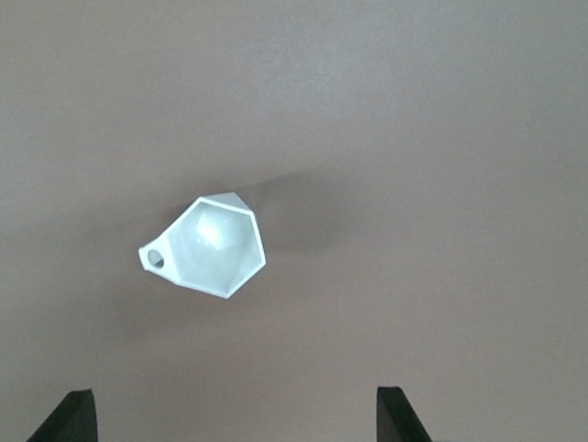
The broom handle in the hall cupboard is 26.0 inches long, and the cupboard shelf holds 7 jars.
Give the depth of the spot at pixel (565,310) relative to the camera. Use a full sentence. -> From where the picture was taken, the spot at pixel (565,310) is about 0.515 meters away.
From this vantage point, how far off is the cup at (210,250)? Use a full sentence. -> In camera coordinates, the cup at (210,250) has a depth of 0.476 meters.
Say which is nearer to the lens: the spot at pixel (245,305) or the spot at pixel (63,431). Use a full sentence. -> Between the spot at pixel (245,305) and the spot at pixel (63,431), the lens is nearest to the spot at pixel (63,431).
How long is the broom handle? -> 26.0 inches
How far is the spot at pixel (102,109) from me, looking through this camera? Use a full sentence. -> The z-distance from the camera to the spot at pixel (102,109) is 0.454 meters.
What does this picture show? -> It shows a little whitish hexagonal container lying on a bare, smooth surface, seen from above with the tips of a black gripper in view.
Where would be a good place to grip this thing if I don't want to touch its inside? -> By the outer side walls
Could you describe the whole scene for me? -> A small, pale six-sided cup with a holed tab on one side sits alone on a plain greyish-brown surface. It casts a soft shadow, and two dark gripper fingers poke in at the bottom edge.
